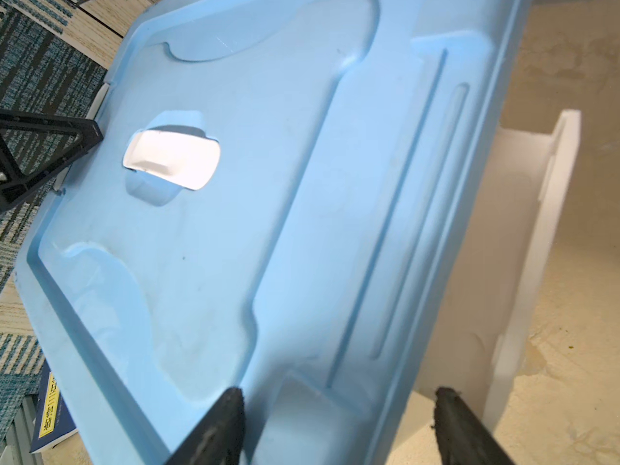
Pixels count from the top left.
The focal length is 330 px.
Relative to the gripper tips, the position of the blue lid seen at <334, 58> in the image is higher.
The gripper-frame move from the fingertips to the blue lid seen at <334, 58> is 0.1 cm to the left, 8.4 cm up and 8.2 cm forward.
